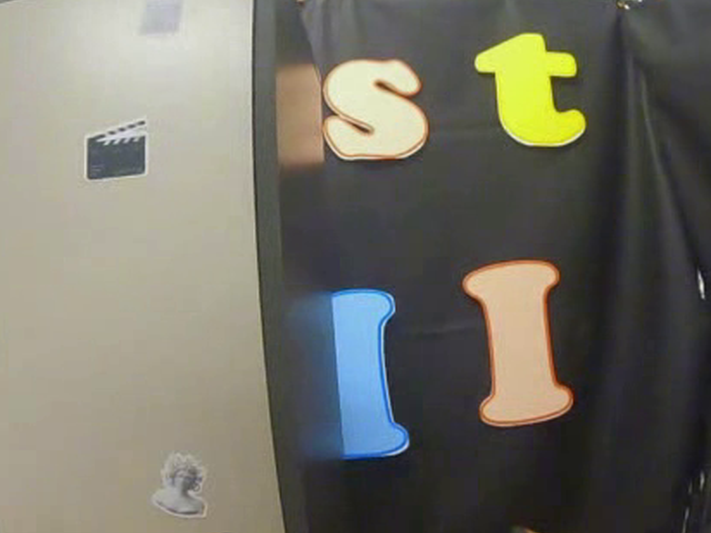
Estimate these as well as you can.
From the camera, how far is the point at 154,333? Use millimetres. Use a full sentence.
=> Measured from the camera, the point at 154,333 is 349 millimetres away.
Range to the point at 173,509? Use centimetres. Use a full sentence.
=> The camera sees the point at 173,509 at a depth of 33.7 centimetres.
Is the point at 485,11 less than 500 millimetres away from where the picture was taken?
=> No
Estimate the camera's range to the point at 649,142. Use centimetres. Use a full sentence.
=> The estimated depth of the point at 649,142 from the camera is 89.3 centimetres.
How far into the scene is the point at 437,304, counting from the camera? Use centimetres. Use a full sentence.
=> From where the picture was taken, the point at 437,304 is about 87.2 centimetres away.
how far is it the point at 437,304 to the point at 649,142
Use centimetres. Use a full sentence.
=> The vector from the point at 437,304 to the point at 649,142 has a length of 52.6 centimetres.
